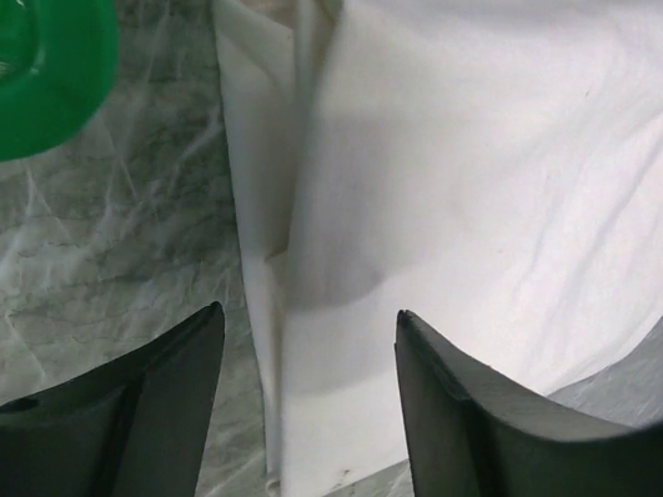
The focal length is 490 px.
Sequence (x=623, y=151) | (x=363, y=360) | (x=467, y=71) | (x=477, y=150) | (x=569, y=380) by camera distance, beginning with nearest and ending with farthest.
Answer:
(x=467, y=71)
(x=477, y=150)
(x=363, y=360)
(x=623, y=151)
(x=569, y=380)

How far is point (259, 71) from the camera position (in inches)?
5.80

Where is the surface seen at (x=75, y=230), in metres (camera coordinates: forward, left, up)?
(0.144, 0.076, 0.005)

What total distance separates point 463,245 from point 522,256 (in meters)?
0.037

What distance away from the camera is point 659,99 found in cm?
18.9

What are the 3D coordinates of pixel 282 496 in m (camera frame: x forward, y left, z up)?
(0.214, 0.022, -0.111)

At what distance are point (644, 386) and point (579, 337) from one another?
0.303 m

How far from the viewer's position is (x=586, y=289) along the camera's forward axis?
23.8 centimetres

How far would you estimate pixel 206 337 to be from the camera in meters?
0.128

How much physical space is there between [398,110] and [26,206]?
0.346 feet

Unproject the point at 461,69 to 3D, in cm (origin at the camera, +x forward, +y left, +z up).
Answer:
(12.6, -3.3, 4.6)

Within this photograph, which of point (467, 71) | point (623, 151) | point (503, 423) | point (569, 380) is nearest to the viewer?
point (503, 423)

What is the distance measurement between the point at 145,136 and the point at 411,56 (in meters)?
0.079

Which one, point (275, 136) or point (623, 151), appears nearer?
point (275, 136)

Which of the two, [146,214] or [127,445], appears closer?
[127,445]

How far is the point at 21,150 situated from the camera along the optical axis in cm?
7.5

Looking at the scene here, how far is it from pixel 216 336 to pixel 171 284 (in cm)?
3.8

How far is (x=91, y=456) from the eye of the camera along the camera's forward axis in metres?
0.068

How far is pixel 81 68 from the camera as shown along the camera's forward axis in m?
0.074

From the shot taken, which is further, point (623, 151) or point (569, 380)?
point (569, 380)

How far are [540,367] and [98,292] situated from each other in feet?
0.675

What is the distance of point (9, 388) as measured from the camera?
6.10 inches

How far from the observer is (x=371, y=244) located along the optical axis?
154 millimetres
